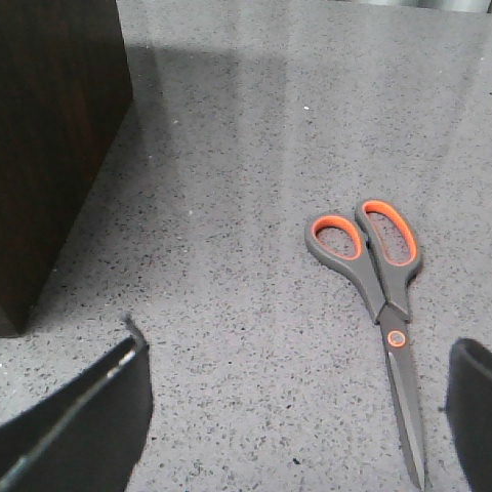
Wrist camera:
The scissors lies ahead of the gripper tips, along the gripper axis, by 0.200 meters.
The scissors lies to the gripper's right.
